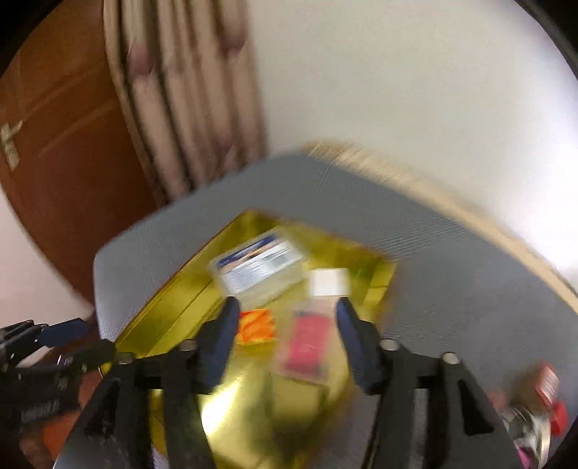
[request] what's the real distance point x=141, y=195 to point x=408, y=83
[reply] 85.7 cm or so.
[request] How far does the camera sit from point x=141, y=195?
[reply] That's 66.6 cm.
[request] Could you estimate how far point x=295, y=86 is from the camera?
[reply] The depth is 50.4 cm.
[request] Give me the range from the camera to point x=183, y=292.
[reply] Roughly 21.6 cm from the viewpoint.
